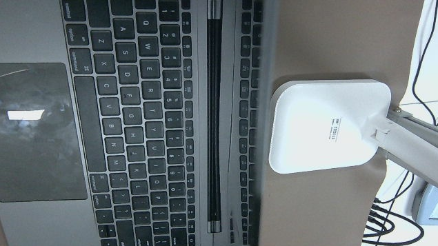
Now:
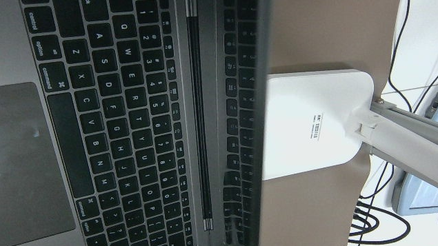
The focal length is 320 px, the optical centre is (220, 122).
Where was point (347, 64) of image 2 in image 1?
[367, 74]
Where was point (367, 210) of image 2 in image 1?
[386, 215]
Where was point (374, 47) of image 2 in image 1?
[393, 61]
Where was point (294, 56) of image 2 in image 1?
[318, 65]
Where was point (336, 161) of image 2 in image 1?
[353, 161]
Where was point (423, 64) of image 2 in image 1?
out of view
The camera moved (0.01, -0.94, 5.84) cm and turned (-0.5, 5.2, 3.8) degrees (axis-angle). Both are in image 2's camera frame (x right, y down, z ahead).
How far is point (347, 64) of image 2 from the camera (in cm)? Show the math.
Match in image 1: (367, 74)
Lens distortion: small
Corrected for the turn = (367, 74) rotated by (0.5, -5.2, -3.8) degrees = (330, 65)
Shift in x = 330 - 347 = -17 px
Pixels from centre = 330 - 220 = 110 px
Depth = (focal length × move right - pixels from centre × move ahead) / shift = (320 × 0.01 - 110 × 5.84) / (-17) = (3.2 - 642.4) / (-17) = -639.2 / (-17) = 37.6 cm
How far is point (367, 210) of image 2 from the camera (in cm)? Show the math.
Match in image 1: (386, 215)
Lens distortion: small
Corrected for the turn = (386, 215) rotated by (0.5, -5.2, -3.8) degrees = (356, 198)
Shift in y = 198 - 210 = -12 px
Pixels from centre = 198 - 122 = 76 px
Depth = (focal length × move down - pixels from centre × move ahead) / shift = (320 × (-0.94) - 76 × 5.84) / (-12) = (-300.8 - 443.84) / (-12) = -744.64 / (-12) = 62.1 cm
